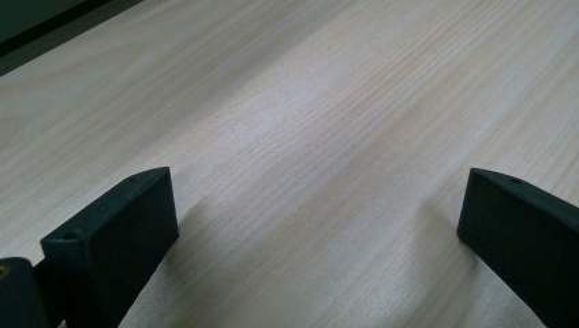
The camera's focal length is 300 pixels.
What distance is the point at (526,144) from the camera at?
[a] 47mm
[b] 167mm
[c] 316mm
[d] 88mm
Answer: b
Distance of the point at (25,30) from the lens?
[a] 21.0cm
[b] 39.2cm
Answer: a
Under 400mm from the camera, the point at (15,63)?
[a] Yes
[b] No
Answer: a
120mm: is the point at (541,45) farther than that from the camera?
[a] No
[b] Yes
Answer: b
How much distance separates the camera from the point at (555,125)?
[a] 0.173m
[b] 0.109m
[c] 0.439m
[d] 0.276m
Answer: a
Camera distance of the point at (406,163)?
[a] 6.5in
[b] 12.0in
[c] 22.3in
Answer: a
